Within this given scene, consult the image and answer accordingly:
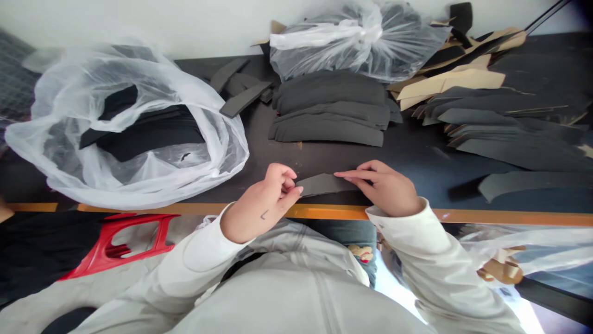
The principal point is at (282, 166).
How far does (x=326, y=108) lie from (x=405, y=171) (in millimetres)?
223

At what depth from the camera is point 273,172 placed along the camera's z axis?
7.67 inches

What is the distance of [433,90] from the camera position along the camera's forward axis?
1.002 ft

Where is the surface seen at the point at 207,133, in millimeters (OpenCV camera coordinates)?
(-150, -89, 296)

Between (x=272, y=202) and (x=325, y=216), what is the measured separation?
144 millimetres

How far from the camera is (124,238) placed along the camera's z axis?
1054 mm

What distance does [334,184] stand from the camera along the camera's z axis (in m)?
0.274

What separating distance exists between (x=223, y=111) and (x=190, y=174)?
0.604 ft

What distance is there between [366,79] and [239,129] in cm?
28.4

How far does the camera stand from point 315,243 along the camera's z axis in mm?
316

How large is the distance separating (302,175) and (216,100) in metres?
0.286

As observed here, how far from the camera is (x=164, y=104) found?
0.311 metres

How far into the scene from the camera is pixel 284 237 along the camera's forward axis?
316 mm

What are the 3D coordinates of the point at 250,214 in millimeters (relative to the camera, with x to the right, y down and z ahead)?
(-34, 69, 162)

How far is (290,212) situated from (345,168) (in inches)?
6.16

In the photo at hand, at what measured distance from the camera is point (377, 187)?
0.746 ft

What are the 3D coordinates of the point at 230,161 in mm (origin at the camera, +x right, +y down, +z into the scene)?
(-107, -14, 307)

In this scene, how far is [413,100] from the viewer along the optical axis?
12.62 inches
